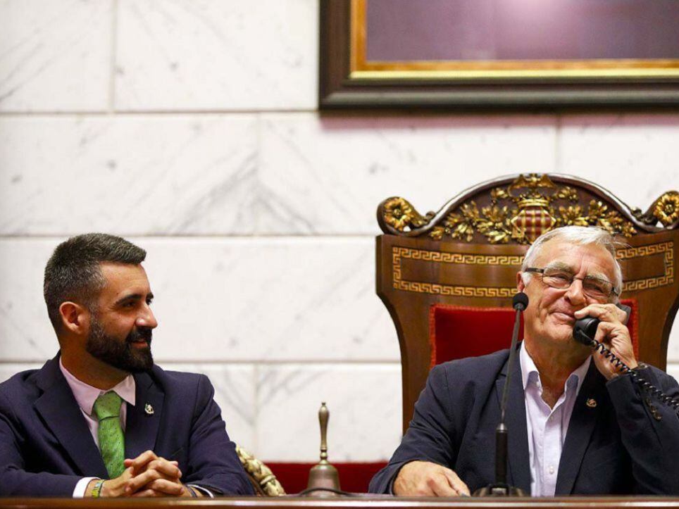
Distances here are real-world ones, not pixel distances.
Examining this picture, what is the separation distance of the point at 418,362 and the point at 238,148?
2247mm

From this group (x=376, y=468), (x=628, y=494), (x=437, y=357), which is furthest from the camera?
(x=376, y=468)

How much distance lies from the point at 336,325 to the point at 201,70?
3.95 ft

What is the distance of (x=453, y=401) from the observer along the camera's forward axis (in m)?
5.45

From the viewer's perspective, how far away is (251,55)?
324 inches

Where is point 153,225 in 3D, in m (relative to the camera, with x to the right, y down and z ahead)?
(-0.76, -0.12, 8.19)

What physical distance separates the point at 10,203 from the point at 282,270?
117cm

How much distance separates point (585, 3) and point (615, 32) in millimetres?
169

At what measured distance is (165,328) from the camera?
26.5ft

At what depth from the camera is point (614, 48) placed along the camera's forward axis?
26.4ft

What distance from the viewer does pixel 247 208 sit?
8157mm

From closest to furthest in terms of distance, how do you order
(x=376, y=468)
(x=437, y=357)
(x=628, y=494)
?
(x=628, y=494)
(x=437, y=357)
(x=376, y=468)

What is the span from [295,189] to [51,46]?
1200 mm

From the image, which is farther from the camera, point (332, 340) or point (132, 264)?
point (332, 340)

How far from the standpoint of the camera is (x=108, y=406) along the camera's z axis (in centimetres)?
545

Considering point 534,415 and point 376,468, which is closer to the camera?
point 534,415

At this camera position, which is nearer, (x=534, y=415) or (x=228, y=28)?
(x=534, y=415)

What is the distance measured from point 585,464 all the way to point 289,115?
11.1 ft

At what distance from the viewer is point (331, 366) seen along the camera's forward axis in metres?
8.02

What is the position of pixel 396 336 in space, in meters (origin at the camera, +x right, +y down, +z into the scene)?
(0.23, 0.33, 8.05)

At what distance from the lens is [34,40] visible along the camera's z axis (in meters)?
8.34

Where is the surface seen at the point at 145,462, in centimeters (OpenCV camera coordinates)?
(-44, 48, 460)

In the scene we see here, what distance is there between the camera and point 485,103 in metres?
7.94
